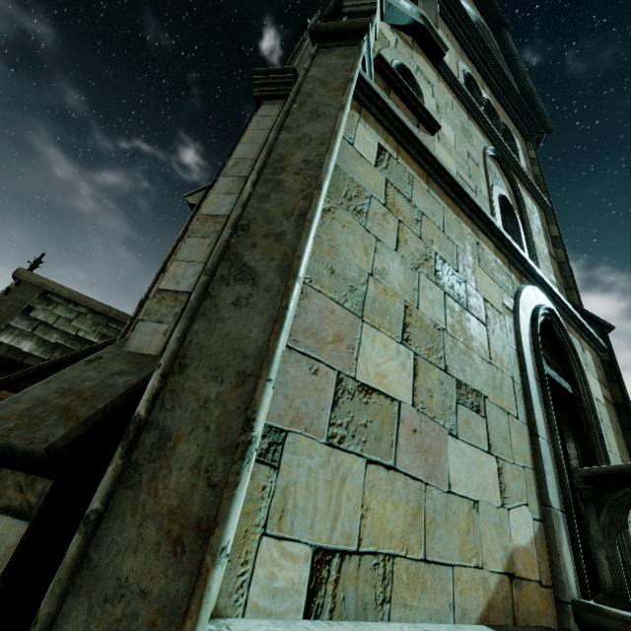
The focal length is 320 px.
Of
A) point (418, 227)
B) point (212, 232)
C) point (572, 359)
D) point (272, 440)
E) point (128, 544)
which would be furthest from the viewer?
point (572, 359)

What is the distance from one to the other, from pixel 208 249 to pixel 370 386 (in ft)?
9.99

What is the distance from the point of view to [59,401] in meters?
2.61

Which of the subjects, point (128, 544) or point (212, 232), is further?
point (212, 232)

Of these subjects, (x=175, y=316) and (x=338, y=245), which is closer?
(x=338, y=245)

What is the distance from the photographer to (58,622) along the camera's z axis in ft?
3.53

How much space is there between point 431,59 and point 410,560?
8.60 m

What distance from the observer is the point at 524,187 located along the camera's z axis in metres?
8.45

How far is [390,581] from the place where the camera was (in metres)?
1.78

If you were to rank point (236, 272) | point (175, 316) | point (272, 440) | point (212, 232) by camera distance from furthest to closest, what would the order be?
1. point (212, 232)
2. point (175, 316)
3. point (236, 272)
4. point (272, 440)

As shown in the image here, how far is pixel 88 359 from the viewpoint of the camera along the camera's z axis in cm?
329

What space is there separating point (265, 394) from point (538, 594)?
10.1 feet

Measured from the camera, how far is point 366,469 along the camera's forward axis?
1.92 metres

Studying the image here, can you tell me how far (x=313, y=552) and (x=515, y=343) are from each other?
3.64 meters

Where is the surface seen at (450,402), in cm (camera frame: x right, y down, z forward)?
(115, 75, 270)

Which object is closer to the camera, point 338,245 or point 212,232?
point 338,245

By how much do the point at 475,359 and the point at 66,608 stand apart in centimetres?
334

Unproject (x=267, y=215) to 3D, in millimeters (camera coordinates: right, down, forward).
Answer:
(-320, -670, 2111)

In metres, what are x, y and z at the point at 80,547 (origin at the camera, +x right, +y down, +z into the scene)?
(-0.87, 0.86, 1.16)

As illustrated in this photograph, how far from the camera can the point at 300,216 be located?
6.78 ft

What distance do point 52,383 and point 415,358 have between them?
10.6 ft

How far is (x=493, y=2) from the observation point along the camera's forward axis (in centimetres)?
1166

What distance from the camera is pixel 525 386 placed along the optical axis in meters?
3.73
